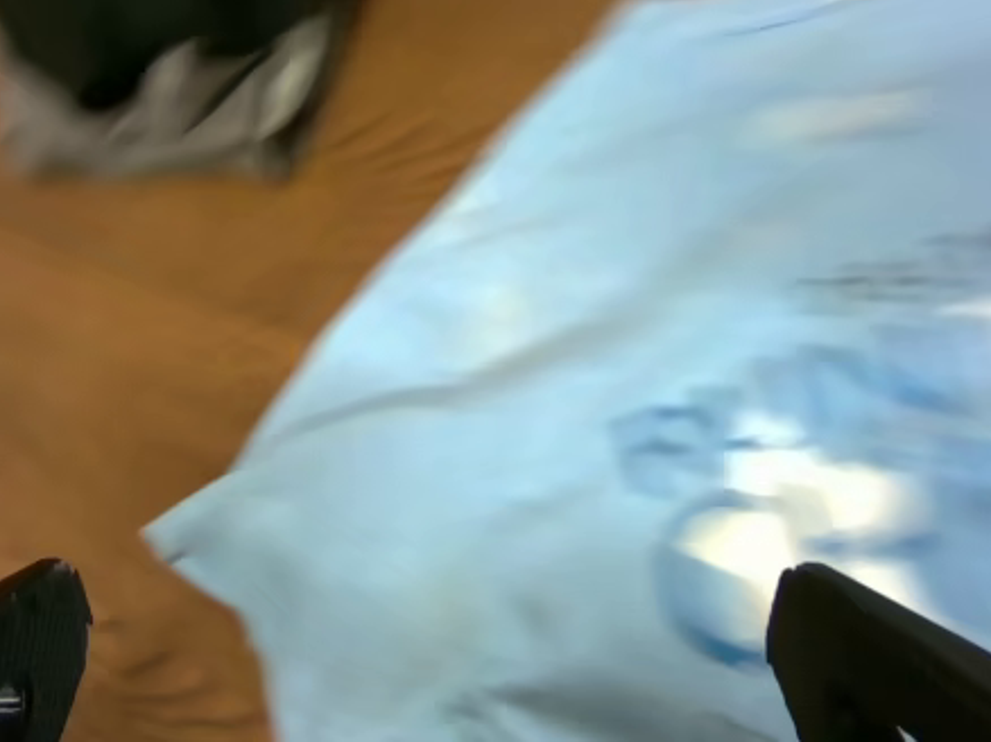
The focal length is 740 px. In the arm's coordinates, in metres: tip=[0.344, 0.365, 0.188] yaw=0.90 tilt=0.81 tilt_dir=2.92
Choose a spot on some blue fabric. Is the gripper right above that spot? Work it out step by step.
Blue fabric: pixel (747, 344)
Where the gripper would land: (652, 568)
Error right in the picture ≈ 0.040 m
Error up in the picture ≈ 0.079 m
Picture right, in the arm's axes = (cos(yaw), sin(yaw)) = (cos(0.90), sin(0.90)) = (0.622, 0.783)
Picture up, in the arm's axes = (-sin(yaw), cos(yaw)) = (-0.783, 0.622)
Move = error right × picture right + error up × picture up = 0.040 × (0.622, 0.783) + 0.079 × (-0.783, 0.622) = (-0.037, 0.080) m
Goal = tip + move = (0.344, 0.365) + (-0.037, 0.080) = (0.307, 0.445) m
Distance to move = √((-0.037)² + 0.080²) = 0.088 m
Lined up (within 0.02 m)? 0.088 ≥ 0.02, so no
